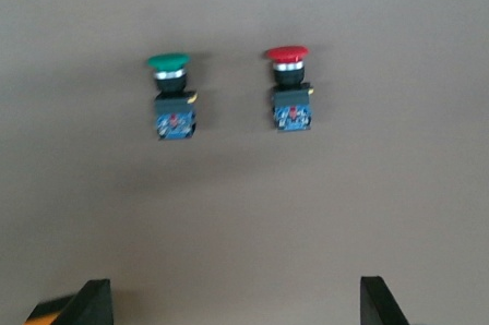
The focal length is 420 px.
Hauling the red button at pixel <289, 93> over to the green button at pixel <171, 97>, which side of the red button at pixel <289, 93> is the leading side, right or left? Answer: left
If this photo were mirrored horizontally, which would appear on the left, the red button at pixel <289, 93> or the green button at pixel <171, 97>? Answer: the red button
